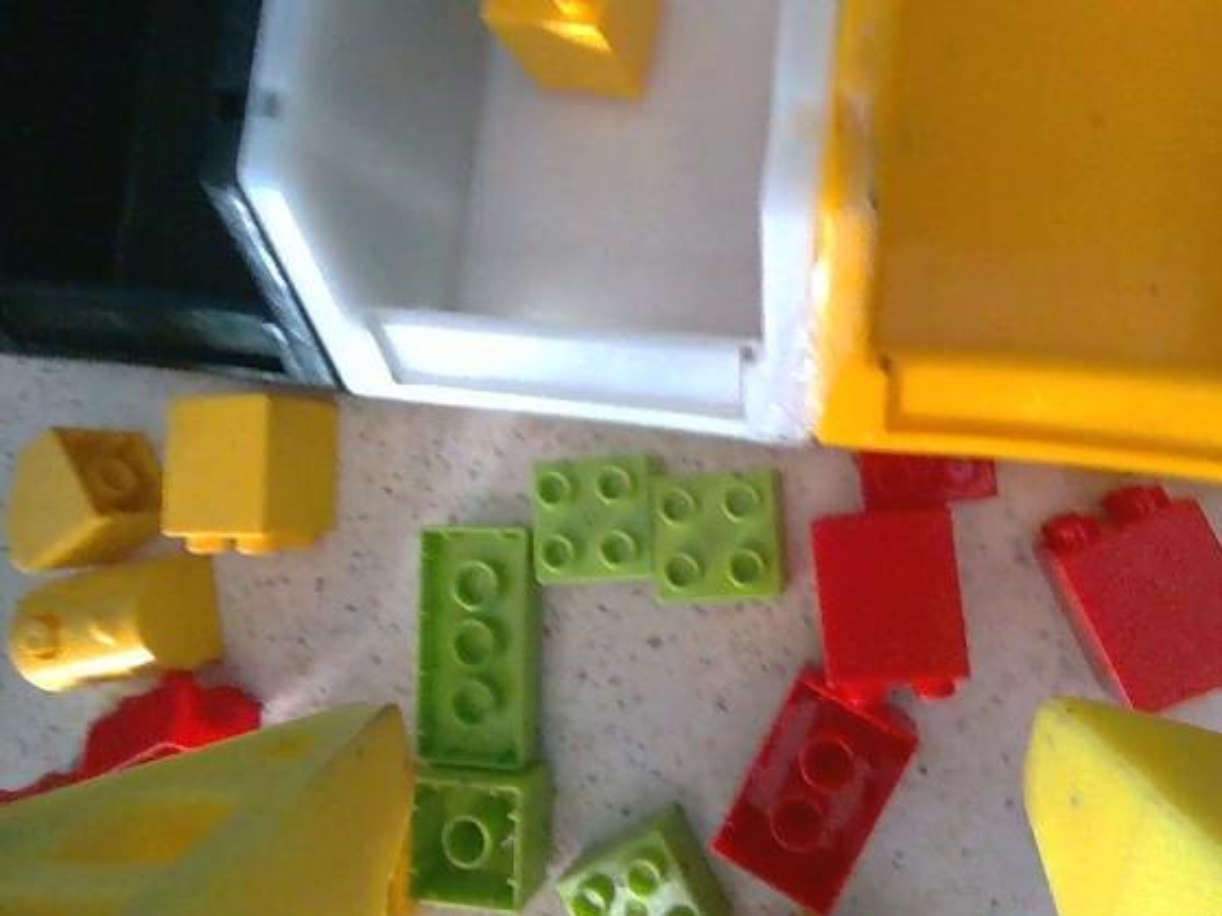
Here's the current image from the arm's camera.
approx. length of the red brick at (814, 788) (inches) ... 1.8
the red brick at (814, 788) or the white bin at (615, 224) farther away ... white bin
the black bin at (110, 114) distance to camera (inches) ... 10.6
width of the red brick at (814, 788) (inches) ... 1.2
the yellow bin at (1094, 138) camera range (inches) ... 8.5
